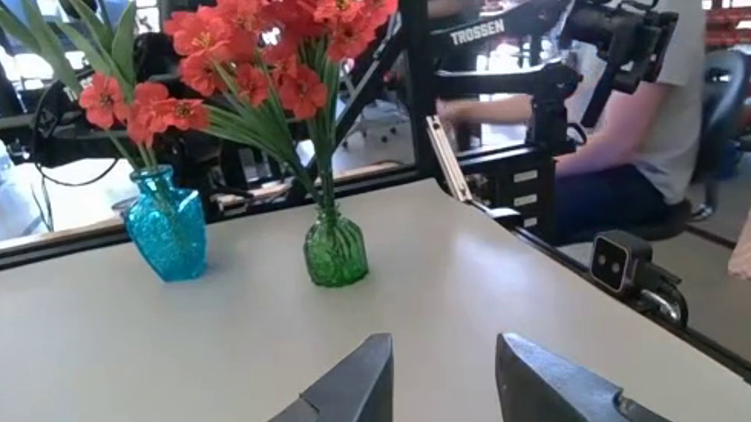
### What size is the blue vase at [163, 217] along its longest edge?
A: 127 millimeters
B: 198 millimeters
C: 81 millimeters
A

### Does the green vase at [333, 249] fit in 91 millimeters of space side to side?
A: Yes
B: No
A

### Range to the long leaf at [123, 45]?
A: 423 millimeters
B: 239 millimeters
A

